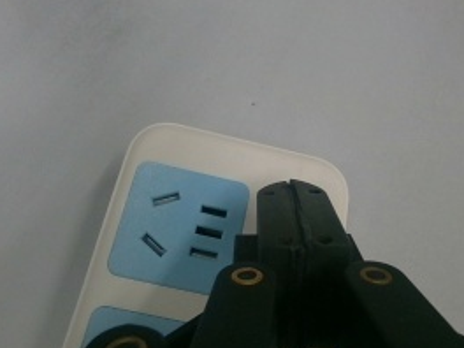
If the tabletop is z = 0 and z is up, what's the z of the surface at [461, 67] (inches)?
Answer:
0.0 inches
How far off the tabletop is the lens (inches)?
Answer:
5.4 inches
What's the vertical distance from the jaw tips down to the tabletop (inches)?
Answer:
1.2 inches
